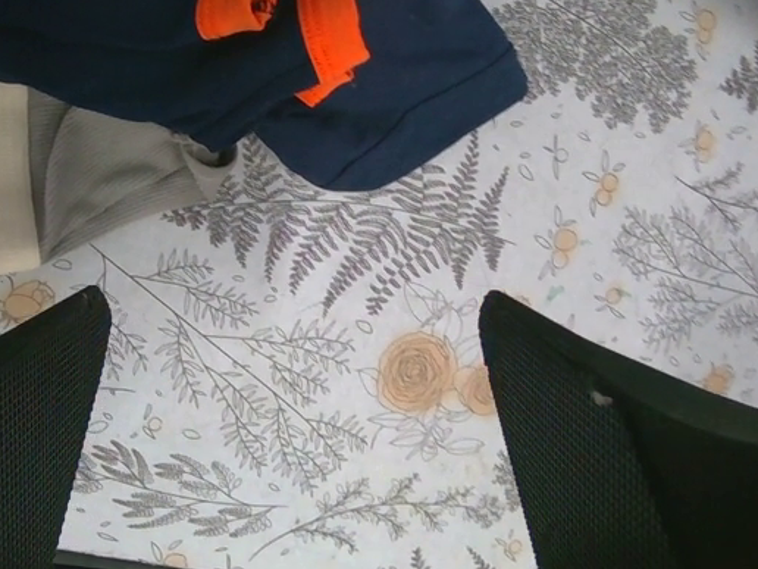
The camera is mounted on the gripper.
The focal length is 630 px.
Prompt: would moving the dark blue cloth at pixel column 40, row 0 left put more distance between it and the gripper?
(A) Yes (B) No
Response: (A)

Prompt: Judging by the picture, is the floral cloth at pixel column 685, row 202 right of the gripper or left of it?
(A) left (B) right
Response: (B)

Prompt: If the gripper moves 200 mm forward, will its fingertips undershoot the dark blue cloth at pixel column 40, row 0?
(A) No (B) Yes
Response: (A)

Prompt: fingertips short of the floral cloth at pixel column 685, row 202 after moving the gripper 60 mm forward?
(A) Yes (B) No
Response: (A)

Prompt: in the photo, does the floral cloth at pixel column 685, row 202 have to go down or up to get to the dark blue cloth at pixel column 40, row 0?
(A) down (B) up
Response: (B)

